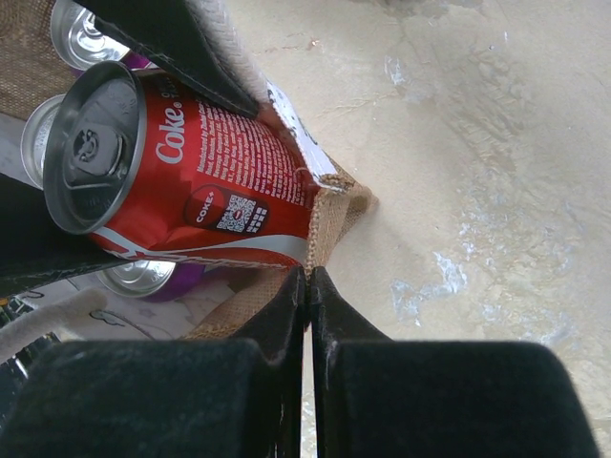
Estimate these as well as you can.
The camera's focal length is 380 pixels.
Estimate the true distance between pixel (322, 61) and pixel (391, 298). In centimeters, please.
19.2 centimeters

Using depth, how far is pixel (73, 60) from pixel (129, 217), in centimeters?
14.4 centimeters

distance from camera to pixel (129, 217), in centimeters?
10.9 centimeters

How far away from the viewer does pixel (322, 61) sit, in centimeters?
29.5 centimeters

